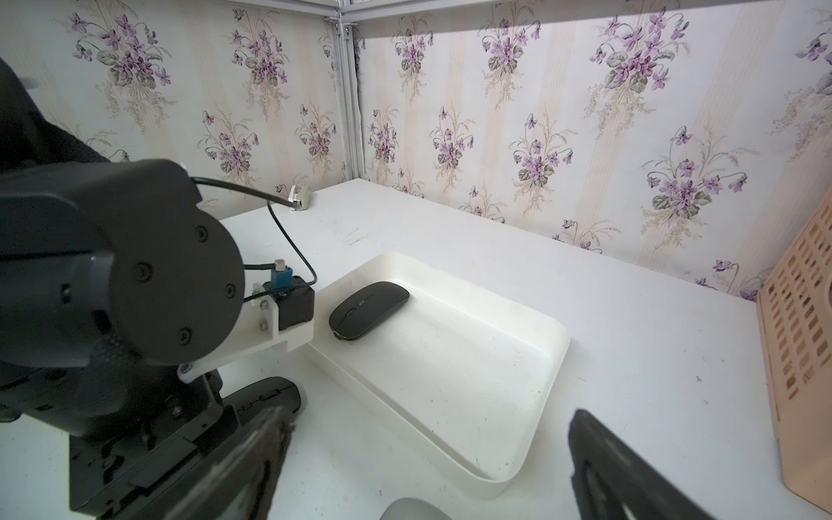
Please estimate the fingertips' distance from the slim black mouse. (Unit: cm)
27.7

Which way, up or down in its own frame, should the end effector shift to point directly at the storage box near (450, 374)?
down

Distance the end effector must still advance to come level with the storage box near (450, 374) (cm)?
16.5

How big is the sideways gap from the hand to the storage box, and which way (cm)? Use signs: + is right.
3.3

